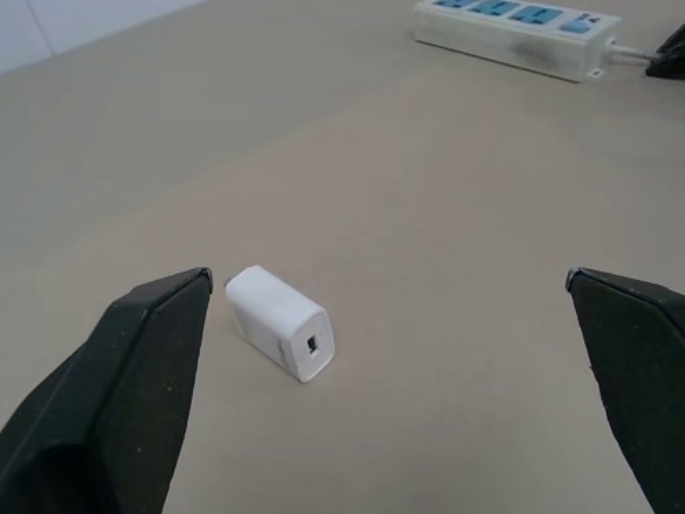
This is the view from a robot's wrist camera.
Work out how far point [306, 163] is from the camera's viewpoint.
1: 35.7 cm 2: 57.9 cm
1
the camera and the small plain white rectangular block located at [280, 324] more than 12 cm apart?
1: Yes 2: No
1
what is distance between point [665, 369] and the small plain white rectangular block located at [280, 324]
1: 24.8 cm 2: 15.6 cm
2
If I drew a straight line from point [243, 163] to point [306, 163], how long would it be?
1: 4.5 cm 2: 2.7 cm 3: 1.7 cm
1
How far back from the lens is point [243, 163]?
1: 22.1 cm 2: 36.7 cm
2
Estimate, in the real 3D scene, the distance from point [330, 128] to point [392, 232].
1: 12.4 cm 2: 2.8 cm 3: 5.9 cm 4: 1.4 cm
1
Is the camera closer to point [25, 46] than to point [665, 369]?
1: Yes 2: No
2
